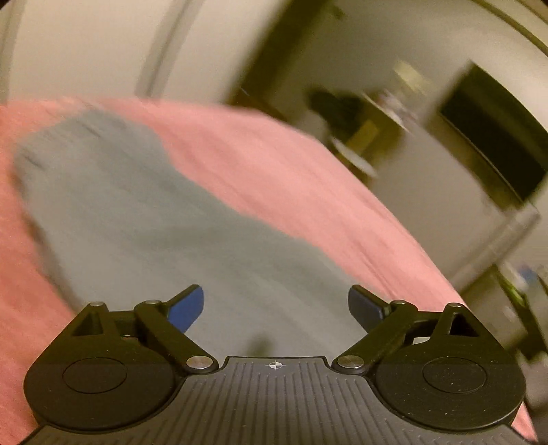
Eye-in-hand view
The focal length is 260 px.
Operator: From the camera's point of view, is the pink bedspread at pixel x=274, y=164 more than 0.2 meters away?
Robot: yes
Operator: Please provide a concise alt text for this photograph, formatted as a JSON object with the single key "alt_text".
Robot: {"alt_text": "Wrist-camera view of a piece of fabric lying on a larger cloth surface, with two dark gripper fingers at the bottom edge."}
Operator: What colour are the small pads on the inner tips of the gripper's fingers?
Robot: Blue
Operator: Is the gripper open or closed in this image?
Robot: The gripper is open.
